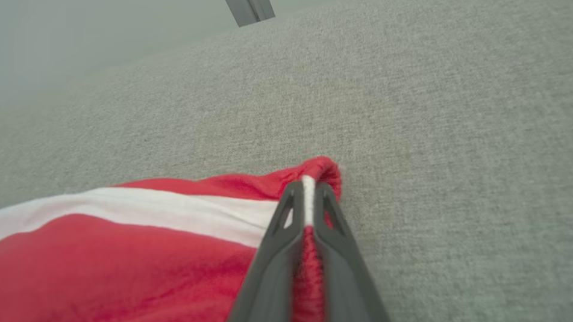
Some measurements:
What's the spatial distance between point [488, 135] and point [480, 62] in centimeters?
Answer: 5 cm
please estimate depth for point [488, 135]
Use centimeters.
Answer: 11 cm
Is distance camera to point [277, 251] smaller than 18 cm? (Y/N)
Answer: Y
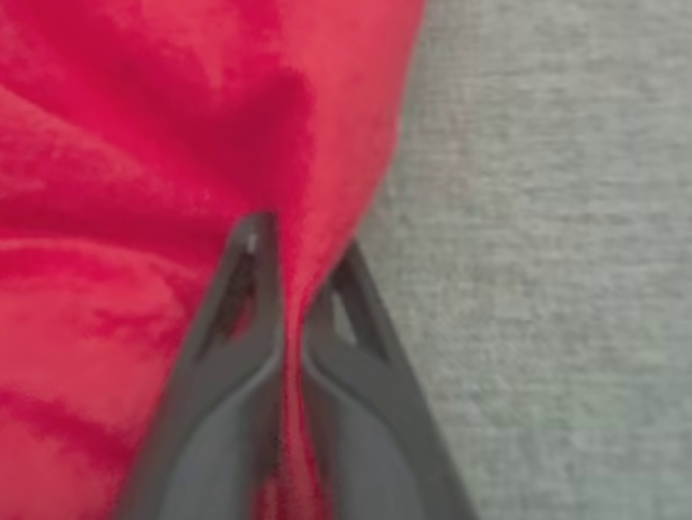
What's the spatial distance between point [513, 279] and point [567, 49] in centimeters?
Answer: 4 cm
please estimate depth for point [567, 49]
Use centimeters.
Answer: 13 cm
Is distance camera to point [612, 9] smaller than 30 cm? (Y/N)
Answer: Y
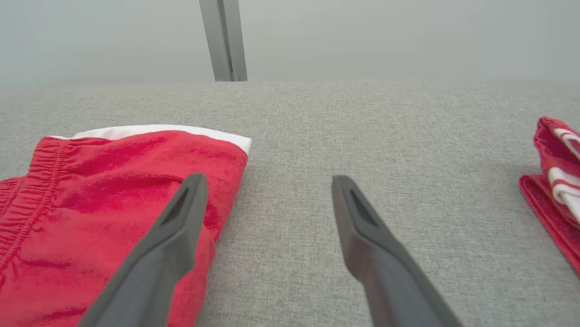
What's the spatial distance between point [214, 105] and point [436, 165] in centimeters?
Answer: 22 cm
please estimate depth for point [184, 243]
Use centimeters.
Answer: 8 cm
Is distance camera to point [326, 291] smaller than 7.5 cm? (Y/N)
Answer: N
